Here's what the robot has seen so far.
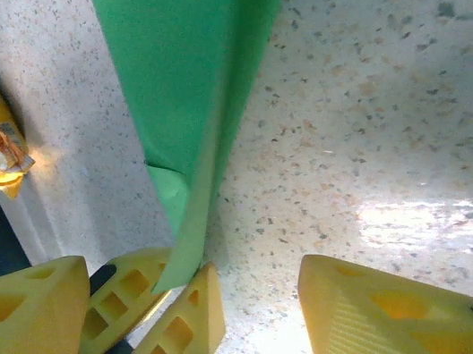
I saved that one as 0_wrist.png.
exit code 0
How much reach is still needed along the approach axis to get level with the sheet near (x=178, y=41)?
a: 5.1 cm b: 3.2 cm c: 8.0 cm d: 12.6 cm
c

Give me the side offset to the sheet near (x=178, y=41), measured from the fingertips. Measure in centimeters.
0.6 cm left

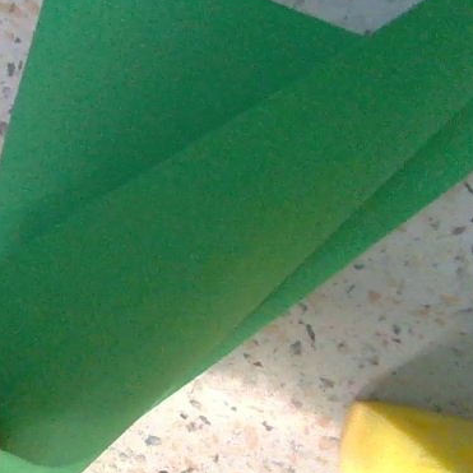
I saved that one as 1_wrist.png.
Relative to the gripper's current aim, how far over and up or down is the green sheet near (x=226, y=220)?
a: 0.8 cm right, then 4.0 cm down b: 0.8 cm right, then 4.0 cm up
b

